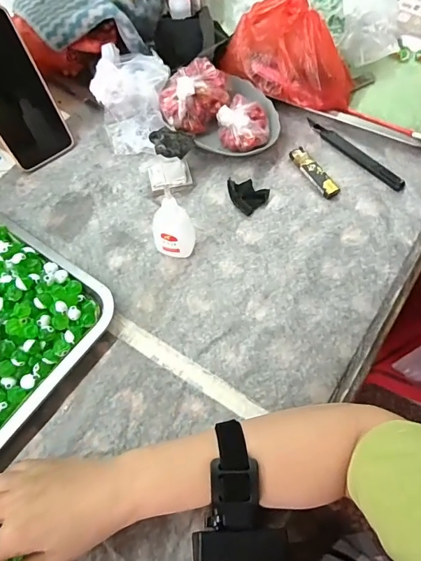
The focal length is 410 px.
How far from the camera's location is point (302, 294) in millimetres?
431

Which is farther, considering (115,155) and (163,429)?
(115,155)

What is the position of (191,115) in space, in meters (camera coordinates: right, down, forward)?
(-0.024, -0.207, 0.514)

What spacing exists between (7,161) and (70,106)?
116mm

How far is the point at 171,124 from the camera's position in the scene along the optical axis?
19.93 inches

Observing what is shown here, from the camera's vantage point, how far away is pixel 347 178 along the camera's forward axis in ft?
1.631

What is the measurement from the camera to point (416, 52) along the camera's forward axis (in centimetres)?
59.1

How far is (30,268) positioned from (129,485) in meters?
0.239

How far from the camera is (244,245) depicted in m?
0.462

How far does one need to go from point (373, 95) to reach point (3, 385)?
1.899ft

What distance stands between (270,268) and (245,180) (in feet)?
0.393

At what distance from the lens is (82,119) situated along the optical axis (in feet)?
1.810

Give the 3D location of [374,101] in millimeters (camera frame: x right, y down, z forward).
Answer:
(225, -245, 562)

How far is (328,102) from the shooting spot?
1.720 feet

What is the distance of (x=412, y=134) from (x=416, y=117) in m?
0.056

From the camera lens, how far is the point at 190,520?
0.344 m

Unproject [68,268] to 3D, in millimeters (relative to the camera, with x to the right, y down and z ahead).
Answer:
(-150, -12, 431)

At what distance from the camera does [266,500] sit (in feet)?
1.009

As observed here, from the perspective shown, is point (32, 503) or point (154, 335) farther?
point (154, 335)

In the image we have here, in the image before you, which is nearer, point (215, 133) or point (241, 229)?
point (241, 229)

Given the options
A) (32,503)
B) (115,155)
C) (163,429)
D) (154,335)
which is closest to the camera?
(32,503)

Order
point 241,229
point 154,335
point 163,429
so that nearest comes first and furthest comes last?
point 163,429, point 154,335, point 241,229

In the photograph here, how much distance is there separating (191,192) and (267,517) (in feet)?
1.140
